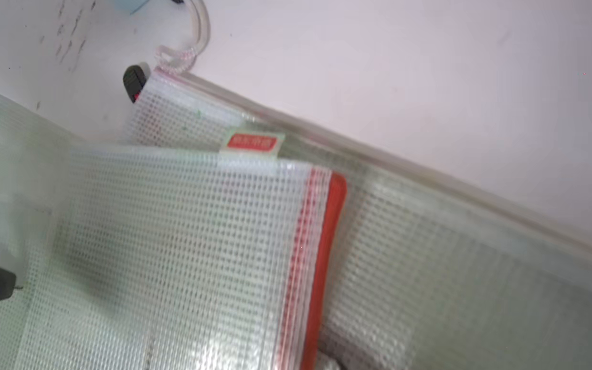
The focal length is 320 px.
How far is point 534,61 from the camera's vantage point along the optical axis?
0.123 metres

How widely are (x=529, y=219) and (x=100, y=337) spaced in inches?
7.51

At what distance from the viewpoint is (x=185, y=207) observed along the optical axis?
0.483ft

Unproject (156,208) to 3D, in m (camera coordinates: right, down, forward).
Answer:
(-0.069, 0.011, 0.154)

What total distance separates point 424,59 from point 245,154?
81 mm

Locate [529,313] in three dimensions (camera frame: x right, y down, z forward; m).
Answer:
(0.076, 0.039, 0.105)

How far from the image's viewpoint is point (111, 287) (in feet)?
0.507

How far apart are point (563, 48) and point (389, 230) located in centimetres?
8.3

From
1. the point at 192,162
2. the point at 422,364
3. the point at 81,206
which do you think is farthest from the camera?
the point at 81,206

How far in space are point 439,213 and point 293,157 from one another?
2.48 inches

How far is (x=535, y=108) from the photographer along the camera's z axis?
0.390 feet

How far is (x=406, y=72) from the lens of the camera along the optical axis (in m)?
0.138

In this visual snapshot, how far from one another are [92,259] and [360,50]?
165 mm

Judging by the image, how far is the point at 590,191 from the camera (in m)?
0.108

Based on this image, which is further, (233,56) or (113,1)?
(113,1)

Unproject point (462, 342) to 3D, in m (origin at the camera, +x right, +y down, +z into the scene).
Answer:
(0.057, 0.051, 0.109)

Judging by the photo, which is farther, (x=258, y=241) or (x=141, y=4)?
(x=141, y=4)

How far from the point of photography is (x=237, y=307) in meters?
0.126

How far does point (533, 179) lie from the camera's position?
114 mm

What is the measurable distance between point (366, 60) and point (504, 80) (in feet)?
0.170

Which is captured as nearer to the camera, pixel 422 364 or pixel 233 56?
pixel 422 364

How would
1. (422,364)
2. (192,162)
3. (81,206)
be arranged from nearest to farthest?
(422,364) → (192,162) → (81,206)

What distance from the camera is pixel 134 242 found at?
15.5 centimetres
